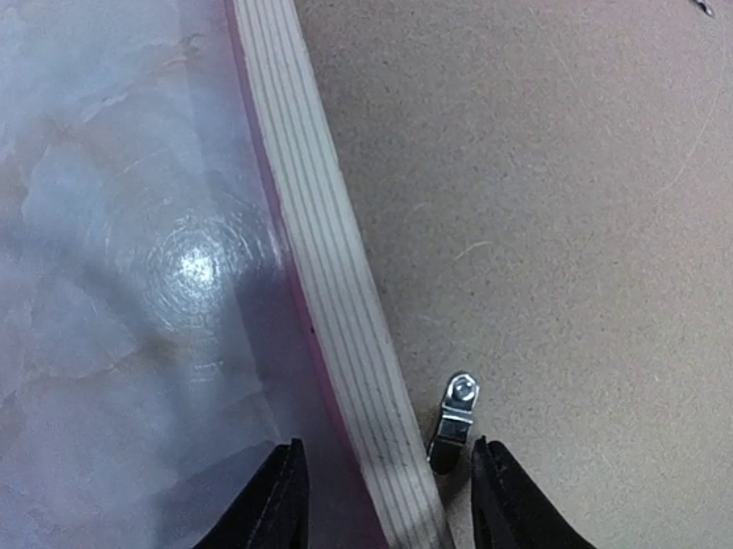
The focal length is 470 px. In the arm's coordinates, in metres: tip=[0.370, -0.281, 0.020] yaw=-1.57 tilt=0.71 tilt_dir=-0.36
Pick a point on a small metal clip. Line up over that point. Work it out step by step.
Small metal clip: pixel (448, 443)
Spot straight below the gripper: (388, 463)
Offset right in the image ≈ 0.016 m
Offset up in the image ≈ 0.003 m
Image right, in the arm's axes = (cos(yaw), sin(yaw)) = (cos(-1.57), sin(-1.57)) = (0.001, -1.000)
Image up, in the arm's axes = (-sin(yaw), cos(yaw)) = (1.000, 0.001)
Move = offset right × image right + offset up × image up = 0.016 × (0.001, -1.000) + 0.003 × (1.000, 0.001) = (0.003, -0.016) m
Target = tip + move = (0.370, -0.281) + (0.003, -0.016) = (0.373, -0.297) m
Distance to move = √(0.003² + (-0.016)²) = 0.016 m
Already lined up (within 0.02 m)? 0.016 < 0.02, so yes
